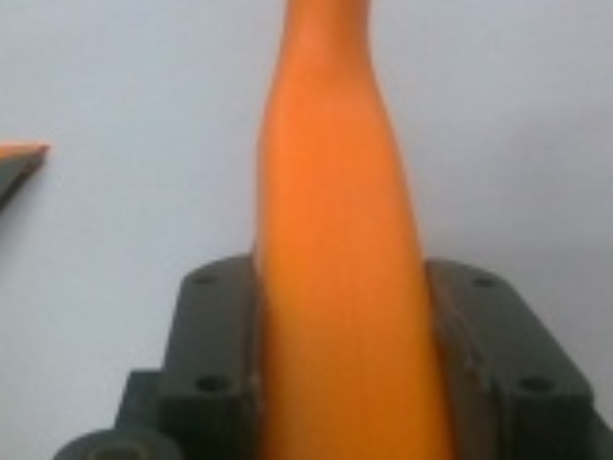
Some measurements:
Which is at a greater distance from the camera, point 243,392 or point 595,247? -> Point 595,247
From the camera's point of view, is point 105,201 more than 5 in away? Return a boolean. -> True
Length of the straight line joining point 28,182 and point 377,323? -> Roughly 8.0 in
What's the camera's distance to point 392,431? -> Roughly 3.3 in
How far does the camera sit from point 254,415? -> Roughly 3.1 in
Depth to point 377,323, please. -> Roughly 3.6 in
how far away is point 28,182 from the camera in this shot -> Roughly 10.6 in
